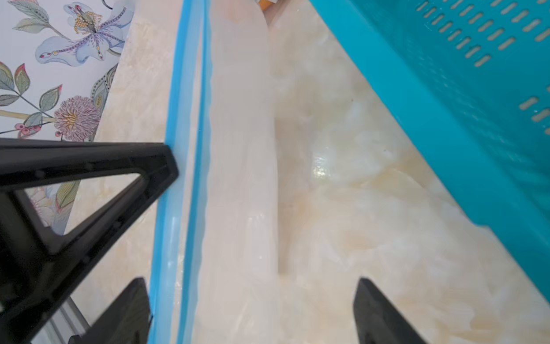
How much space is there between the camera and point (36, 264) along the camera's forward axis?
10.6 cm

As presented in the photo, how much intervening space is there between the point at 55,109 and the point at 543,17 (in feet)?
2.360

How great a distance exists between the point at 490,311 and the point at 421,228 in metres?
0.050

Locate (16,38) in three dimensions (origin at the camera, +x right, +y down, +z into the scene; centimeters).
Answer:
(-47.7, -22.8, 48.8)

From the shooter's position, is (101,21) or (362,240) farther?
(101,21)

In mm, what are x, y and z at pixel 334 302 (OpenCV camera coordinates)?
(42, 87, 236)

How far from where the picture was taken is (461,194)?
10.6 centimetres

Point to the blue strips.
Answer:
[187,82]

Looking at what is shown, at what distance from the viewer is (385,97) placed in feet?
0.417

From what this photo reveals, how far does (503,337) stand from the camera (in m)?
0.179

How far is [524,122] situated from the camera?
7.13 inches

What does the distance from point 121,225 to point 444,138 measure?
0.424 feet

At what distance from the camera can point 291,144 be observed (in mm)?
281

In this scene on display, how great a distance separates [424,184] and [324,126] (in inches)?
3.56

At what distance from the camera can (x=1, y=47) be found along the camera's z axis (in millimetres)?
477

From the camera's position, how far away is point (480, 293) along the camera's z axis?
0.612ft

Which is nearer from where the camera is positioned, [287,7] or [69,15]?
[287,7]
